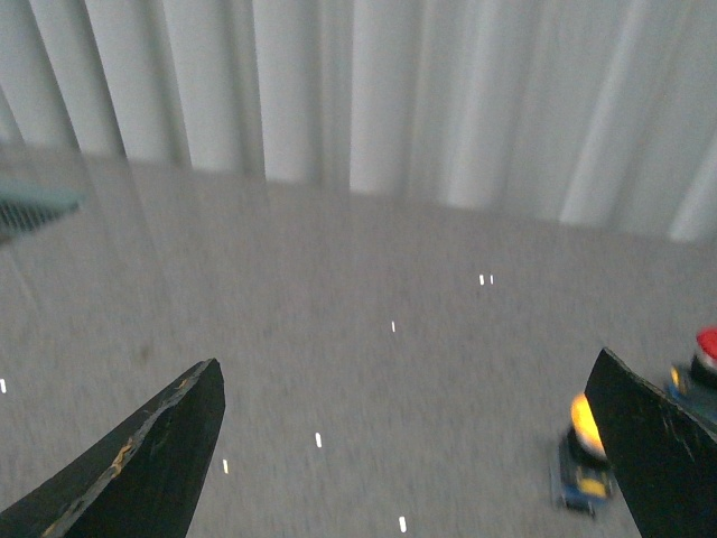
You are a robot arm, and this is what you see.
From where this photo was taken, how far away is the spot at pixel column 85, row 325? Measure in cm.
43.2 cm
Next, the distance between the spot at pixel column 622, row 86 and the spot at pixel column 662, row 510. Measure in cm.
57.9 cm
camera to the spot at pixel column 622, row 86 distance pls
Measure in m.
0.524 m
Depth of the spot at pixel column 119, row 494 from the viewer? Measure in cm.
6.4 cm
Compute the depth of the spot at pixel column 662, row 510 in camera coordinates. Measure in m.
0.079 m
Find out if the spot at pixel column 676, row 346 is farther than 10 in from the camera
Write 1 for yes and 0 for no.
1
